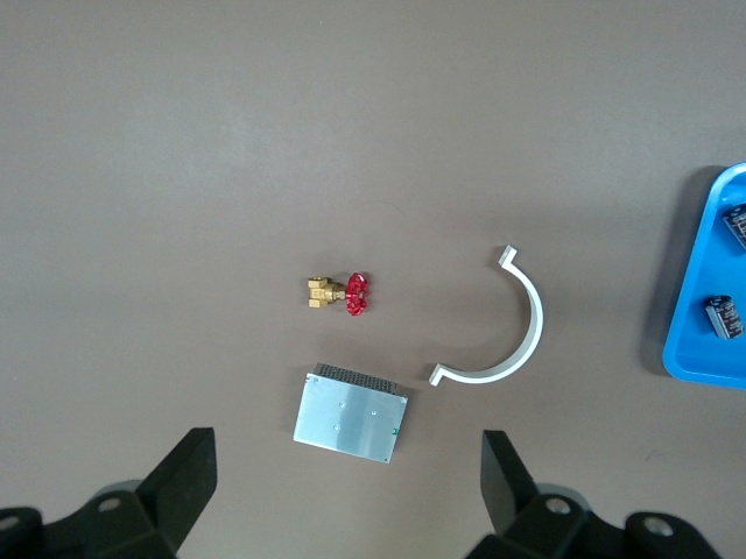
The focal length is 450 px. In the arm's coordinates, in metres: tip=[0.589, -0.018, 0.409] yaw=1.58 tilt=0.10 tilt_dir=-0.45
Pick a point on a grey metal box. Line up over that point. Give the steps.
Grey metal box: pixel (351, 412)
Where the gripper would land: (383, 275)
Error right in the picture ≈ -0.043 m
Error up in the picture ≈ -0.171 m
Picture right, in the arm's axes = (cos(yaw), sin(yaw)) = (cos(1.58), sin(1.58)) = (-0.009, 1.000)
Picture up, in the arm's axes = (-sin(yaw), cos(yaw)) = (-1.000, -0.009)
Move = error right × picture right + error up × picture up = -0.043 × (-0.009, 1.000) + (-0.171) × (-1.000, -0.009) = (0.171, -0.041) m
Target = tip + move = (0.589, -0.018) + (0.171, -0.041) = (0.760, -0.059) m
Distance to move = √(0.171² + (-0.041)²) = 0.176 m
Lined up already (within 0.02 m)? 0.176 ≥ 0.02, so no
